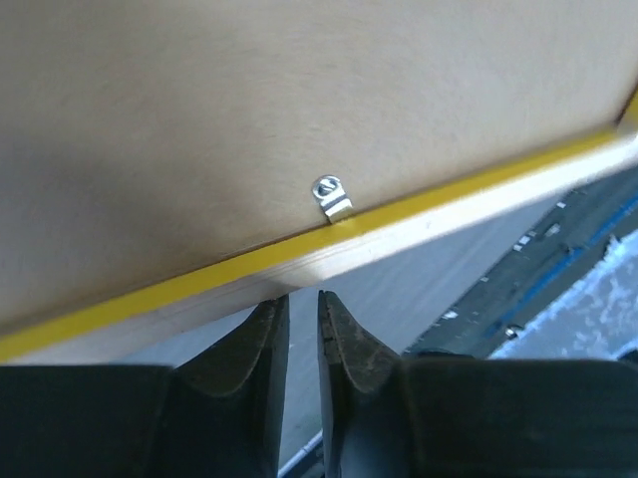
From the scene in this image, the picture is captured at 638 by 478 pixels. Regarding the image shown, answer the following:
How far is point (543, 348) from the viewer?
38.0 cm

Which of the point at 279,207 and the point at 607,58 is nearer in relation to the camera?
the point at 279,207

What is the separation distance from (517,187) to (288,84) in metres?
0.11

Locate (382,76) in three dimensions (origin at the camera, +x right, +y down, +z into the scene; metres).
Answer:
(0.017, -0.043, 0.114)

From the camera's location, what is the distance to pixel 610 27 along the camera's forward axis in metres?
0.14

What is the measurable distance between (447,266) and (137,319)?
138mm

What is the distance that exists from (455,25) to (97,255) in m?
0.11

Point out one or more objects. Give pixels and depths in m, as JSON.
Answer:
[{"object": "small metal clip", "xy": [331, 196], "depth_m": 0.139}]

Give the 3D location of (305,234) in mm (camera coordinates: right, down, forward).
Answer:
(-5, -1, 144)

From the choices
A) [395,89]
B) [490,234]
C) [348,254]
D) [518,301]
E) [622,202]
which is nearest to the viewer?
[395,89]

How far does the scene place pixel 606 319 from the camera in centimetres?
40.8

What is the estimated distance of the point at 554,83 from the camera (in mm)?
147

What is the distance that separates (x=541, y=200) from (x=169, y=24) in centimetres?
17.5

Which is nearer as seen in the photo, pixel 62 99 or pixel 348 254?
pixel 62 99

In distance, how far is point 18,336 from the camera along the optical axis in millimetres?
120

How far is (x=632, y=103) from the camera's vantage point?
0.579ft

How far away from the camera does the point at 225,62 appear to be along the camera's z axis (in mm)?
94

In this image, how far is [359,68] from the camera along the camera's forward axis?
0.11 m
